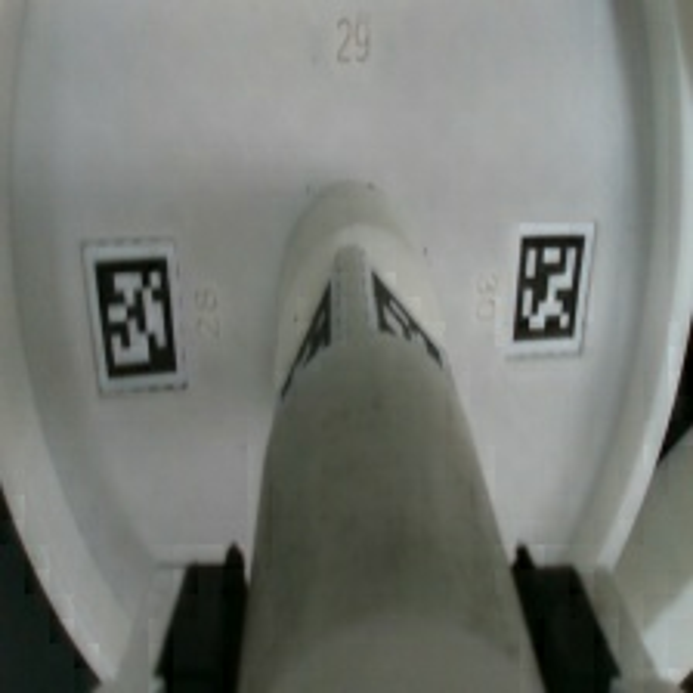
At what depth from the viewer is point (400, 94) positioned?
13.9 centimetres

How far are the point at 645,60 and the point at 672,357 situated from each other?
0.052 meters

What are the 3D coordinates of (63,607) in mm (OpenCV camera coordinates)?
(-88, 46, 150)

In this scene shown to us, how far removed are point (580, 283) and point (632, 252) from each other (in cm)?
1.7

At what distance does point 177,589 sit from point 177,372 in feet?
0.235

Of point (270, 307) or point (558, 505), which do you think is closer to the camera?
point (270, 307)

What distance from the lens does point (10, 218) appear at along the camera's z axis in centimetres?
13.4

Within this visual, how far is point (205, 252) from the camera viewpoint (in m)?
0.143

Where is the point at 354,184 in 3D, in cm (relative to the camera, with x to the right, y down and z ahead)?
(0.1, -2.6, 14.3)

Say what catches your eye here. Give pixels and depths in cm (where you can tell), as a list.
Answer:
- post (372, 434)
- disc (310, 125): 13.8 cm

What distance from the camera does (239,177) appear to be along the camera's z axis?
0.458 feet

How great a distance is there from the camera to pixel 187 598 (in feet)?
0.275

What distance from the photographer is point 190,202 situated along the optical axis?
14.0cm

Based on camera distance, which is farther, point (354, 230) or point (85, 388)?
point (85, 388)

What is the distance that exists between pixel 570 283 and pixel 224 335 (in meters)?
0.110

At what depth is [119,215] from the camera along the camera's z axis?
13.8 centimetres

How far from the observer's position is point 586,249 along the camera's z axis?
15.5 centimetres

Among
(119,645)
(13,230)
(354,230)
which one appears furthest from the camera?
(119,645)
